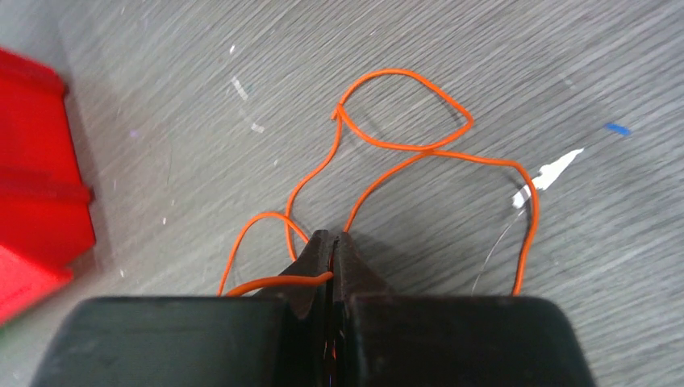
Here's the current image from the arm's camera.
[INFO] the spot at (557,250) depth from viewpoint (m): 0.12
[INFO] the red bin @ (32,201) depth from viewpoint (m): 0.19
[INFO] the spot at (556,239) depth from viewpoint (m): 0.12
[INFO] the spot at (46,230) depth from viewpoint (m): 0.19
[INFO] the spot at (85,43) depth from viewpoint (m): 0.25
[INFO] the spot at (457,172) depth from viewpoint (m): 0.14
